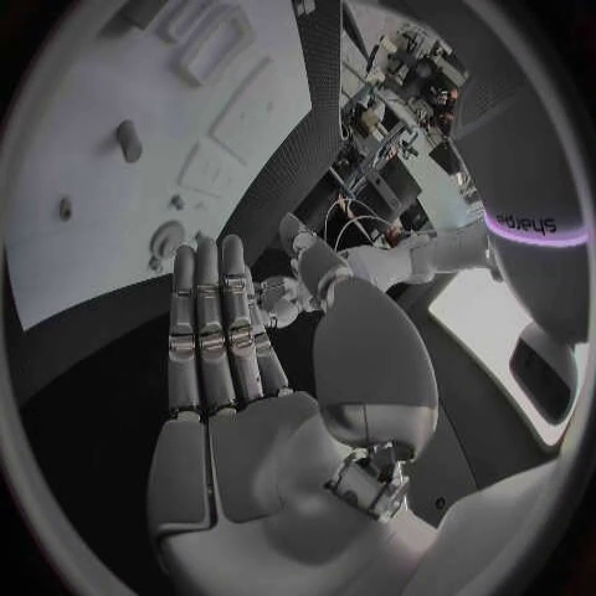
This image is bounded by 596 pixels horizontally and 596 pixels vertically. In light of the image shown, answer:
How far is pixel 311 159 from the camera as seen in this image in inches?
17.47

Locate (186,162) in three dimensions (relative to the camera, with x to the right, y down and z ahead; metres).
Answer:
(-0.136, -0.138, 0.162)

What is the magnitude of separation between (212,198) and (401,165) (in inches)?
53.84

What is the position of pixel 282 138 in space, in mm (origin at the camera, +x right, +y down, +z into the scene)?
(-21, -251, 276)

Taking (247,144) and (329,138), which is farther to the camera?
(329,138)

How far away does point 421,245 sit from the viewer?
1.232ft

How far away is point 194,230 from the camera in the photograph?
0.901ft

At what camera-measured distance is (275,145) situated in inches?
11.00

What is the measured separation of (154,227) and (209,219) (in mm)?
118

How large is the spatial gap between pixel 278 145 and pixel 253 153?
6.7 centimetres

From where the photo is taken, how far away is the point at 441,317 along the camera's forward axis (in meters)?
1.557

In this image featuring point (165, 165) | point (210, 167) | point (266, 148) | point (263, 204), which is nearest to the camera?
point (165, 165)

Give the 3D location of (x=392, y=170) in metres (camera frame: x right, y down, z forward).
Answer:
(0.743, -0.752, 0.984)

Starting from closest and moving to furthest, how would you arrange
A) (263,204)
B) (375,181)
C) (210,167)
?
(210,167)
(263,204)
(375,181)

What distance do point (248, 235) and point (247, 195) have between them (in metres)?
0.165

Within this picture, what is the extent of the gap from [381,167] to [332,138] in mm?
922

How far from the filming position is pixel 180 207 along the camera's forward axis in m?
0.189

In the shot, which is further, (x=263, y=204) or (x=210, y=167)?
(x=263, y=204)

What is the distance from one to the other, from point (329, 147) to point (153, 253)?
543 millimetres

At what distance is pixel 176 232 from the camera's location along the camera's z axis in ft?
0.720

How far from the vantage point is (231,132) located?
0.593 feet

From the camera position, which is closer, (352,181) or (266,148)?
(266,148)

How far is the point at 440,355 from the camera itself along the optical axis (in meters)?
1.381
